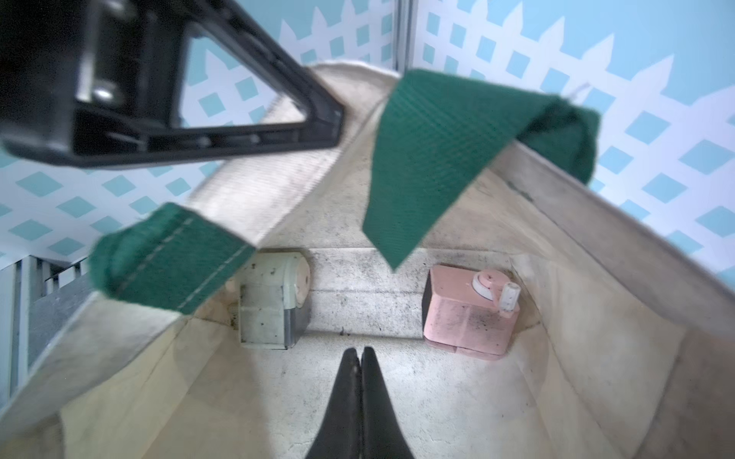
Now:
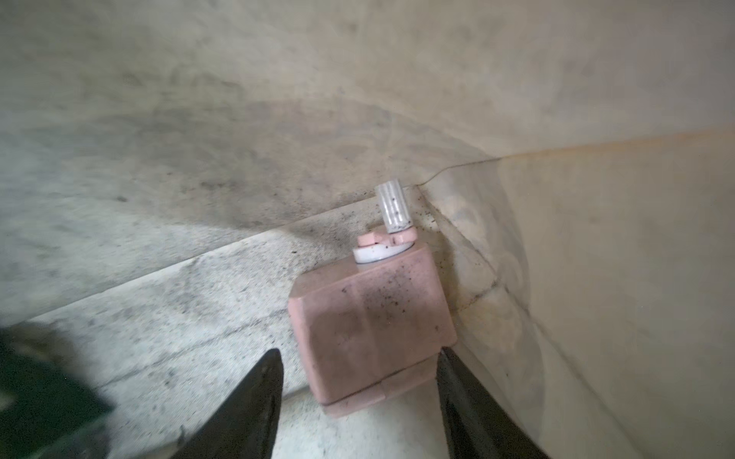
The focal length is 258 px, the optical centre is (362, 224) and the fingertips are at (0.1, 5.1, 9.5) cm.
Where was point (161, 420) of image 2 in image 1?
[334, 319]
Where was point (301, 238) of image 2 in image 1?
[431, 257]
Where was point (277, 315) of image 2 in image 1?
[403, 293]
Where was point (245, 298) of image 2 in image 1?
[391, 277]
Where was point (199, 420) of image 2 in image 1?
[351, 328]
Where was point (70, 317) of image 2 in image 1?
[321, 253]
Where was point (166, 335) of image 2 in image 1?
[350, 279]
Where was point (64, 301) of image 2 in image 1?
[327, 246]
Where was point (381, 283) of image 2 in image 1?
[483, 313]
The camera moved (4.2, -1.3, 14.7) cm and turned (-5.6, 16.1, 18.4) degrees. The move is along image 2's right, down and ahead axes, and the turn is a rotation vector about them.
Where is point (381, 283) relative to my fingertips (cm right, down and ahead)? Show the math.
In image 1: (483, 313)
Lens distortion: small, but non-square pixels can throw off triangulation
Depth by eye ≈ 10.9 cm
Right of the camera ≈ 0.8 cm
Down from the camera ≈ 2.3 cm
Offset = (right, down, depth) − fingertips = (0.8, 2.3, 10.9) − (0.1, 5.1, 9.5) = (0.7, -2.8, 1.4) cm
Between the fingers? no
